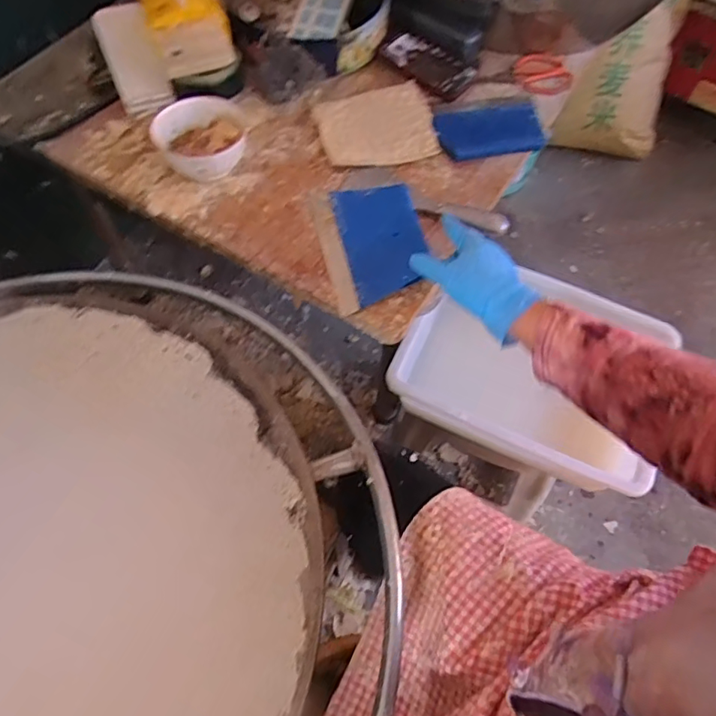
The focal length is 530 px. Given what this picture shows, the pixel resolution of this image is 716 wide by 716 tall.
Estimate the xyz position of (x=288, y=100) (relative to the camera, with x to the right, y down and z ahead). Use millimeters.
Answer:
(-107, -395, 812)

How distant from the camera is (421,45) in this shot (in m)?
0.86

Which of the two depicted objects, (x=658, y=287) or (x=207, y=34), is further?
(x=658, y=287)

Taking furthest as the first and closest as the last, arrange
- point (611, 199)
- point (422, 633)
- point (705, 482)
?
point (611, 199) > point (422, 633) > point (705, 482)

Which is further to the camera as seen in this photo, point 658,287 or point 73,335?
point 658,287

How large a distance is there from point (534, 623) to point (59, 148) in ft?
2.71

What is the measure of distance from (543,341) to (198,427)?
0.34 metres

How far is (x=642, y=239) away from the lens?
143.4cm

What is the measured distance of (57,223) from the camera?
1088mm

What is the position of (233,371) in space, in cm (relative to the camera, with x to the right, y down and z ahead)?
(-12.9, 1.4, 54.7)

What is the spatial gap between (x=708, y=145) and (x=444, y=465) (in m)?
1.25

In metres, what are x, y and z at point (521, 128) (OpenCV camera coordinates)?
(0.235, -0.329, 0.760)

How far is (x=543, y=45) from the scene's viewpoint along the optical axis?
0.88 meters

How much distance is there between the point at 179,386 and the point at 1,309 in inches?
8.98

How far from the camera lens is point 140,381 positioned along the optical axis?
0.55 metres

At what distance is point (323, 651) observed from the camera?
72.4cm

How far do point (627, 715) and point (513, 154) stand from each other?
2.268 feet

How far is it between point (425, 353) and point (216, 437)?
0.978 ft

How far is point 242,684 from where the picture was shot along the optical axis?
42.7cm

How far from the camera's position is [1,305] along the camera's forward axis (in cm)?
58.3

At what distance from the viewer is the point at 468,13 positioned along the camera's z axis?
851 millimetres

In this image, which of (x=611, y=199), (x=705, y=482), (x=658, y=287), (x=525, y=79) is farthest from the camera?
(x=611, y=199)
